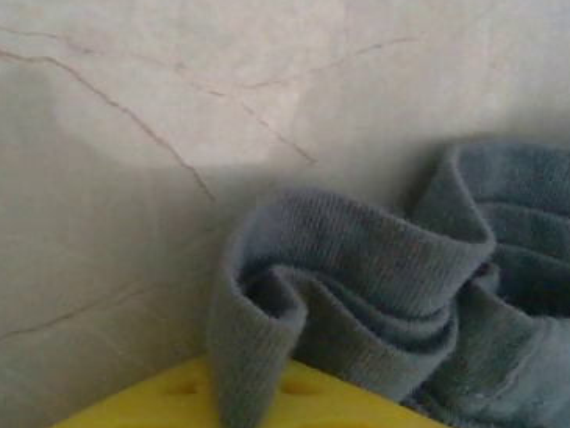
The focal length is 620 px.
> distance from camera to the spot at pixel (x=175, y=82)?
2.8in
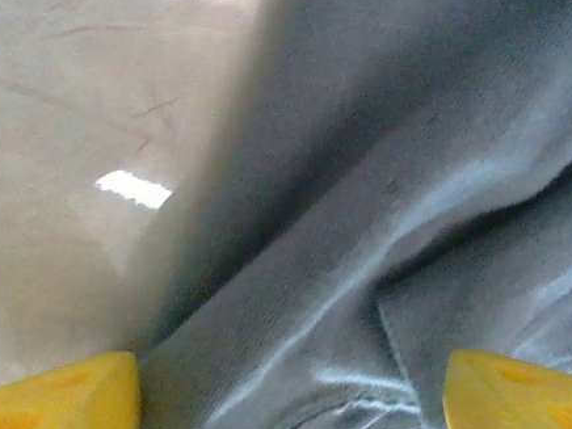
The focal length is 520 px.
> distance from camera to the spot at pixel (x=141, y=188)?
3.4in
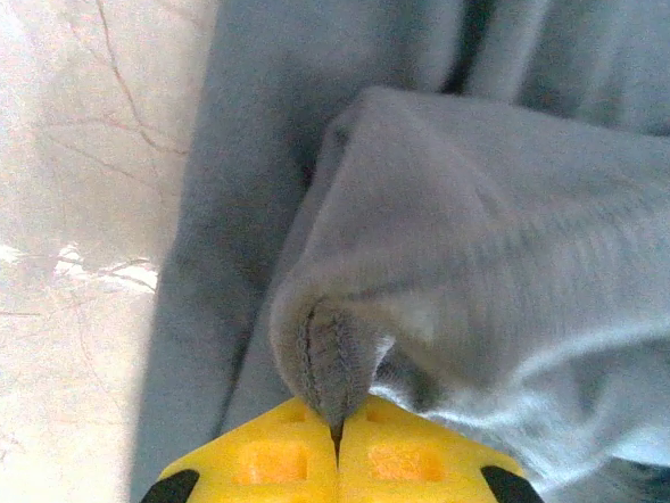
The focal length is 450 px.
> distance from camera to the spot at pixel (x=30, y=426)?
4.5in
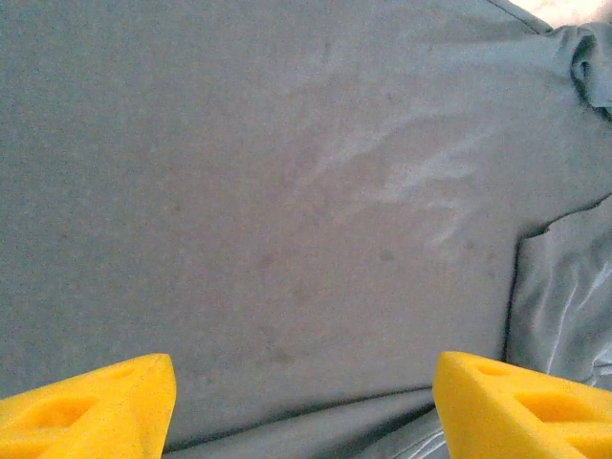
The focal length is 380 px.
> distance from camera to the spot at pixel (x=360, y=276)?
8.9in
